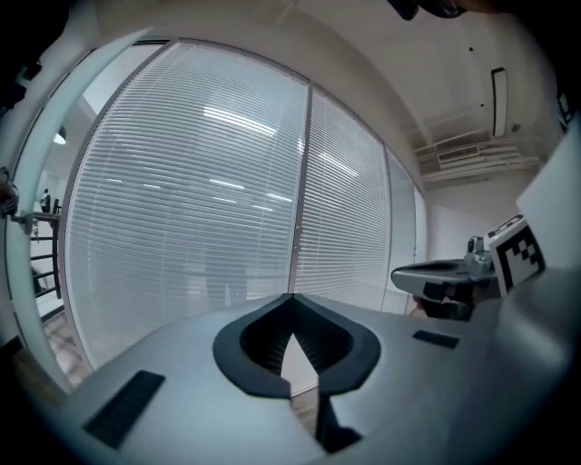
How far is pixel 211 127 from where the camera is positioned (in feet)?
1.30

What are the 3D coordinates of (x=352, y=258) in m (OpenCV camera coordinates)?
(0.362, 0.161, 0.761)

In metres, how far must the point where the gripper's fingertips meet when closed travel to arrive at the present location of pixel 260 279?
0.41

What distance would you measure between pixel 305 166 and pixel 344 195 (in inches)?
11.57

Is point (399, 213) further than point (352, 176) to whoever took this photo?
Yes

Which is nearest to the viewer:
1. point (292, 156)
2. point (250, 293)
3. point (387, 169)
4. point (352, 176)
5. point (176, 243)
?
point (176, 243)

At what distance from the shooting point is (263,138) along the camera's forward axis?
1.657ft

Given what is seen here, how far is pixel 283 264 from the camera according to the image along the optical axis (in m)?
0.53

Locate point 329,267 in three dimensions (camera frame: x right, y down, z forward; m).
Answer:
(0.189, 0.182, 0.659)

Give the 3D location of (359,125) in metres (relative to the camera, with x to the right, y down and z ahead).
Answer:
(0.583, -0.909, 0.938)

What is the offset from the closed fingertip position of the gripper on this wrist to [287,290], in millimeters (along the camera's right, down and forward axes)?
(-24, 188, 424)

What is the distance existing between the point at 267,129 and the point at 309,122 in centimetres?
28.4

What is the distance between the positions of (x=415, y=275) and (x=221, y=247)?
480mm

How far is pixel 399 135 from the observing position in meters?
1.64

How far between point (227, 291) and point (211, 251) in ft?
0.48

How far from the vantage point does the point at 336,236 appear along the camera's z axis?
692 mm

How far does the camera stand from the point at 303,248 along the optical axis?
1.900ft

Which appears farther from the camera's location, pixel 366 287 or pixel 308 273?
pixel 366 287

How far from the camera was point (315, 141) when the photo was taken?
0.65 meters

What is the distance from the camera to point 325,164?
67.8 centimetres

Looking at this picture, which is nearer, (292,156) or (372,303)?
(292,156)

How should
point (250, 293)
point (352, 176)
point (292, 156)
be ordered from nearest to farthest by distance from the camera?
1. point (250, 293)
2. point (292, 156)
3. point (352, 176)

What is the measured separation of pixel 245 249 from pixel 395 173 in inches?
67.34

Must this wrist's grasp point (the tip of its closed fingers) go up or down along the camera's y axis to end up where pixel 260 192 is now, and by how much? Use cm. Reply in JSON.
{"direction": "up", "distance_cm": 20.1}

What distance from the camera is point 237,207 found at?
1.488 feet

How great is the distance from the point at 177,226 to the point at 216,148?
0.983ft

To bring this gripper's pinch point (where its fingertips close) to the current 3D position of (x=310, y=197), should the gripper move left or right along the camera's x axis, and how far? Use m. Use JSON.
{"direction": "right", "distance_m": 0.082}
